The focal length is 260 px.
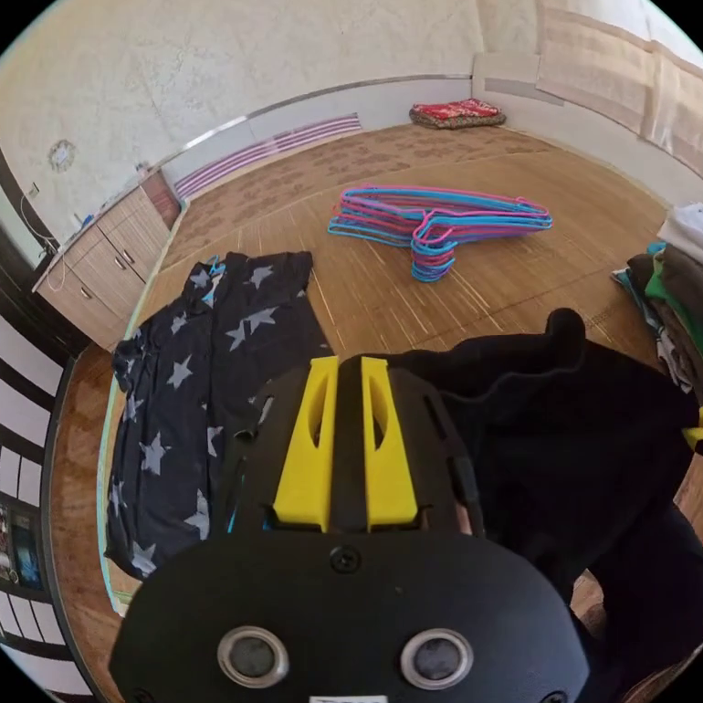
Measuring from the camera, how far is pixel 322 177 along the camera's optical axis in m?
0.876

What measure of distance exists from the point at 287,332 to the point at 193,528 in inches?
12.86

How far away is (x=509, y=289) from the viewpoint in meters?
0.375

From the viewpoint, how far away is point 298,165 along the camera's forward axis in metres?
1.085

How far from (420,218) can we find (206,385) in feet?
1.522

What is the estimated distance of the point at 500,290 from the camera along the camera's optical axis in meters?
0.377

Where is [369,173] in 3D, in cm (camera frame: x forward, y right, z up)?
(80.3, 6.2, 64.0)

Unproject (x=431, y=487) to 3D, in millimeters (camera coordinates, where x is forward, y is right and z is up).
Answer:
(65, 22, -38)

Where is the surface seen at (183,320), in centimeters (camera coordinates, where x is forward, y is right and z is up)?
(52.2, -38.9, 7.2)

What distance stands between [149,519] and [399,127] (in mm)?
2035

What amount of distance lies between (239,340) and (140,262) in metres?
1.315

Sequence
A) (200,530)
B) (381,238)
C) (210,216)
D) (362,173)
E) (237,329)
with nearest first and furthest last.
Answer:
1. (200,530)
2. (237,329)
3. (381,238)
4. (362,173)
5. (210,216)

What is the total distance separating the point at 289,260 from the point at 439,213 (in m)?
0.310

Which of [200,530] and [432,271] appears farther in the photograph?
[432,271]

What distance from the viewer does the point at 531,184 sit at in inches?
23.28

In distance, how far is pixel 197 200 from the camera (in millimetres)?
1244

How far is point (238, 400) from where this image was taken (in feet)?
1.196

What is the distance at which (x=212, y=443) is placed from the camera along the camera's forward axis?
324mm

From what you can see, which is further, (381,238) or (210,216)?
(210,216)

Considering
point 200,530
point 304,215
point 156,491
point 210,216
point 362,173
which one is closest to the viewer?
point 200,530

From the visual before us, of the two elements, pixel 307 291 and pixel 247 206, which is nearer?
pixel 307 291

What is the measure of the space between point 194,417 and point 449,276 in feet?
1.587

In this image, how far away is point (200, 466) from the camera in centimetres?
30.6
